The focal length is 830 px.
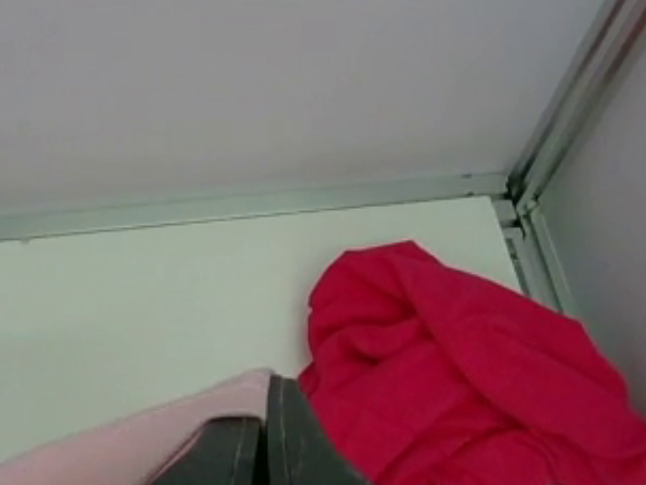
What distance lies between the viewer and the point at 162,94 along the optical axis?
1.969 ft

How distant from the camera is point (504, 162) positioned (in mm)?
768

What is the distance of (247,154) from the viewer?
677 mm

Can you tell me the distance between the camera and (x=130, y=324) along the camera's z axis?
640 mm

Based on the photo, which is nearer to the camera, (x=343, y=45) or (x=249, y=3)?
(x=249, y=3)

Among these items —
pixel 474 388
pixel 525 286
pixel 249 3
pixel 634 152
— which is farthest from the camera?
pixel 525 286

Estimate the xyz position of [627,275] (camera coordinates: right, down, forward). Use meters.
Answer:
(0.238, 0.027, 0.664)

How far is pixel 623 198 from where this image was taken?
0.659 meters

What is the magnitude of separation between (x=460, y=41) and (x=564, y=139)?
0.155 m

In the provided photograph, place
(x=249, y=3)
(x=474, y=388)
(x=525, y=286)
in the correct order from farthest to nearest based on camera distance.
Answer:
1. (x=525, y=286)
2. (x=474, y=388)
3. (x=249, y=3)

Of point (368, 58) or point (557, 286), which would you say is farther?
point (557, 286)

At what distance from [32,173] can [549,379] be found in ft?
1.379

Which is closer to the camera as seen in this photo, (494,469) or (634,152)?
(494,469)

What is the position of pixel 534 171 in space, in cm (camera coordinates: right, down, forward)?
(18.8, -6.3, 76.1)

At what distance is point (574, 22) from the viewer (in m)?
0.629

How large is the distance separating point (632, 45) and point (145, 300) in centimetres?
41.2

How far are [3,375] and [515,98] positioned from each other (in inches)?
18.00

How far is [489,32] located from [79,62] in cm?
29.2

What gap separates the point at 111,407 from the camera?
0.602 metres

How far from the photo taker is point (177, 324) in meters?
0.646

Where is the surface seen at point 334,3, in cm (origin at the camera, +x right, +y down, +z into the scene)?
(0.7, -15.8, 56.4)

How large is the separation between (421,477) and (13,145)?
38.1cm

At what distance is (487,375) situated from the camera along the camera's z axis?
0.591 meters
